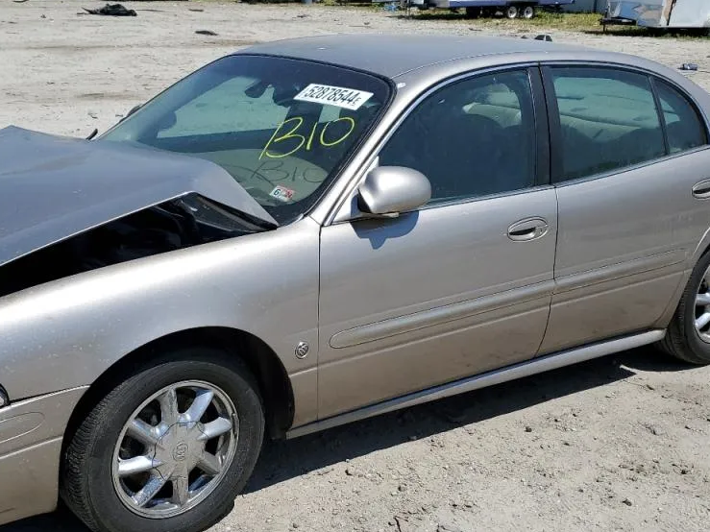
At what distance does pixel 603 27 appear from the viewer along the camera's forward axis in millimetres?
31617

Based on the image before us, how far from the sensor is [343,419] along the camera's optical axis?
383 cm

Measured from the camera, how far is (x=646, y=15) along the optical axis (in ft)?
94.6

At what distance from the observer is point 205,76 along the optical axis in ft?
15.4

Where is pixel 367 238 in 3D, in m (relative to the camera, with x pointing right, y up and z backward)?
(0.04, 0.10, -3.69)

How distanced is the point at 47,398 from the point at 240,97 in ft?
6.32

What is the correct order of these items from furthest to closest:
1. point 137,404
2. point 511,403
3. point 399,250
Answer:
point 511,403, point 399,250, point 137,404

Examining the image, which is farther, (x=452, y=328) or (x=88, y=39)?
(x=88, y=39)

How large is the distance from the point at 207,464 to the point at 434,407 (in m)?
1.55

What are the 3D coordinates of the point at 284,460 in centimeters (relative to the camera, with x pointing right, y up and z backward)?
(-29, -82, -410)

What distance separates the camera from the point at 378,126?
3849 mm

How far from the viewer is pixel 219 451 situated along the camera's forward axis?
3.47m

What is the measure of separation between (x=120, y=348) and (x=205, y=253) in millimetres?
468

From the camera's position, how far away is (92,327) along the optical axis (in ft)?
9.94

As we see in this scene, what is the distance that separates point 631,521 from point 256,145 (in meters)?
2.12

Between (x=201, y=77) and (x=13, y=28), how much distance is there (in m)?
24.1

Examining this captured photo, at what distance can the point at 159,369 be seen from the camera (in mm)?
3188

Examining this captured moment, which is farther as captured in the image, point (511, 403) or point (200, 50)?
point (200, 50)

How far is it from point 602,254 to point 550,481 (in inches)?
42.0

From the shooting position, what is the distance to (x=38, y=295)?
3.01 meters

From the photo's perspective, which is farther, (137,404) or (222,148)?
(222,148)

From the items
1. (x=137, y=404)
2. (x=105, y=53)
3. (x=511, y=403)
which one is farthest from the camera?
(x=105, y=53)

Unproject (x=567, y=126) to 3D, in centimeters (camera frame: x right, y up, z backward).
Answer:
(92, 61, -443)
